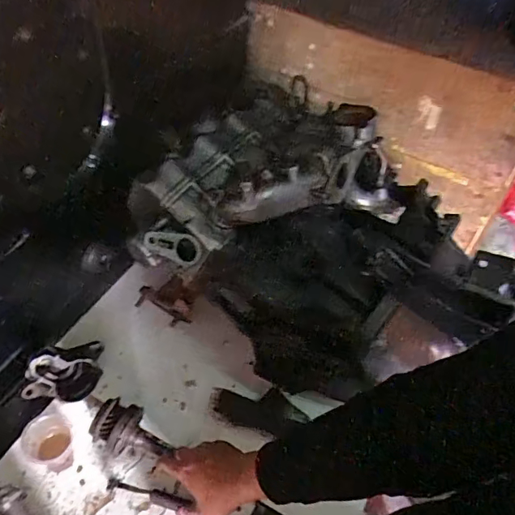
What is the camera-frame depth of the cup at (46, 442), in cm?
71.7
